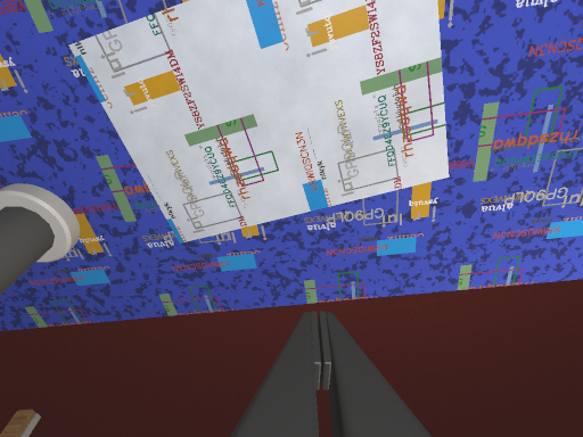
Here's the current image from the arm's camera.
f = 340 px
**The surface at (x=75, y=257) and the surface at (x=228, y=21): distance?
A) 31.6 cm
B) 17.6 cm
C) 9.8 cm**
A

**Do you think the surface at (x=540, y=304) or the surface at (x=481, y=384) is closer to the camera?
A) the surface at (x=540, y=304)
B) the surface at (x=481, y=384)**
A

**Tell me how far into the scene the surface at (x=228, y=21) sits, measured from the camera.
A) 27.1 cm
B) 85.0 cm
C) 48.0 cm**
A

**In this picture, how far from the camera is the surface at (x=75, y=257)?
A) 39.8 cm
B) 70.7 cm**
A

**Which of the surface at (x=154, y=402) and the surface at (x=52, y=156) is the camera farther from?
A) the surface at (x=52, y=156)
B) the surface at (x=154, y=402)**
B

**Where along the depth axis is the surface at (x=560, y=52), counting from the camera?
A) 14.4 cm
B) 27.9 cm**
B

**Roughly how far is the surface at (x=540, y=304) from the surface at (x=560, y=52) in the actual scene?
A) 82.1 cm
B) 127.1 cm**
B

